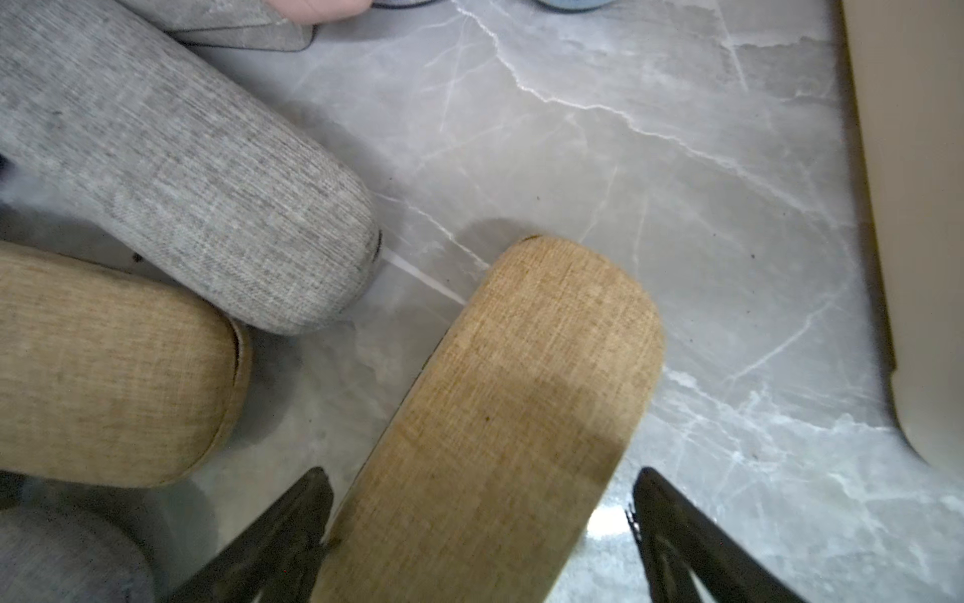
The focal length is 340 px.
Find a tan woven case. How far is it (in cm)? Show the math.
Position in the image: (495, 418)
Opposite edges: (404, 400), (594, 509)
Apparent span = sqrt((594 - 404)**2 + (509 - 400)**2) = 219 px
True span ~ 5.8 cm
Distance from the camera = focal length * true span / apparent span = 340 * 5.8 / 219 = 9.0 cm
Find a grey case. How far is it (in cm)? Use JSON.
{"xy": [182, 182], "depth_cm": 10.0}
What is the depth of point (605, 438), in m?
0.092
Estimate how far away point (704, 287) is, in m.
0.137
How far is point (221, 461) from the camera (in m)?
0.123
